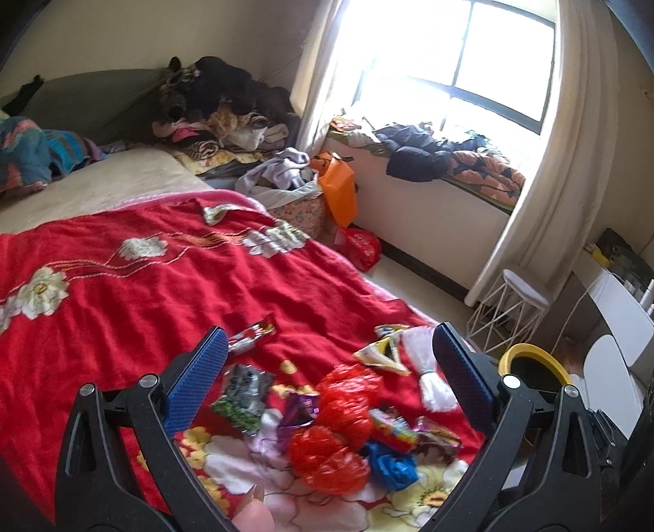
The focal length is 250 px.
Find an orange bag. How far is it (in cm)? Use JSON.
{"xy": [334, 172], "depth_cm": 143.7}
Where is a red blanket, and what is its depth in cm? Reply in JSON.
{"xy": [117, 329], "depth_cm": 22.9}
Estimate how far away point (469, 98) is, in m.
1.56
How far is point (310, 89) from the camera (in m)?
1.50
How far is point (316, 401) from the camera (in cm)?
22.9
